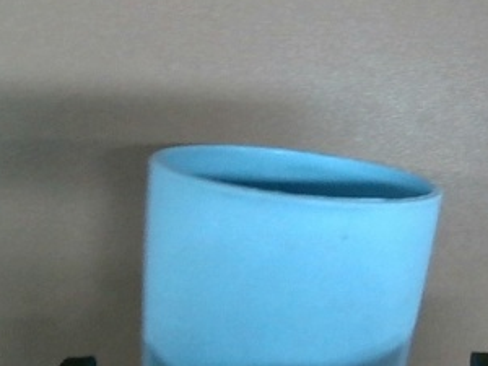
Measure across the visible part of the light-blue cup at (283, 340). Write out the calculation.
Real span ≈ 6.6 cm
Endpoints: (143, 331), (406, 348)
Span in the image = √((406 - 143)² + (348 - 331)²) = 264 px
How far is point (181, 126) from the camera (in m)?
0.20
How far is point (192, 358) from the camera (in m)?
0.14
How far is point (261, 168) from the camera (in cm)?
18.2
